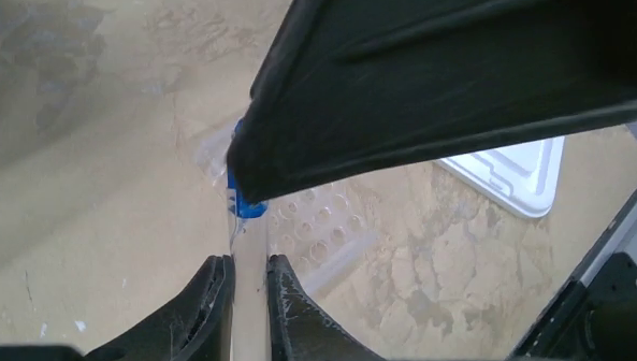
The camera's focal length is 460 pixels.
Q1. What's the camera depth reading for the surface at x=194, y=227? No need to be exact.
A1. Approximately 335 millimetres.

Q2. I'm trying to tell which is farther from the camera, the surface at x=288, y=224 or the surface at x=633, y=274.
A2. The surface at x=633, y=274, it's more distant.

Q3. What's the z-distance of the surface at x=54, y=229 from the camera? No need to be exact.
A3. Estimated at 294 millimetres.

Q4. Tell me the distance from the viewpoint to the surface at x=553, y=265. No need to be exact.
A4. Roughly 475 millimetres from the viewpoint.

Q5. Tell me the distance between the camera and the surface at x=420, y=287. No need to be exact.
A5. Looks like 402 millimetres.

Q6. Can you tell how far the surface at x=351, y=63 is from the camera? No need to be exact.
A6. The depth is 90 millimetres.

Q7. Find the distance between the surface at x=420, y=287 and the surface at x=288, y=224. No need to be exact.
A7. My estimate is 129 millimetres.

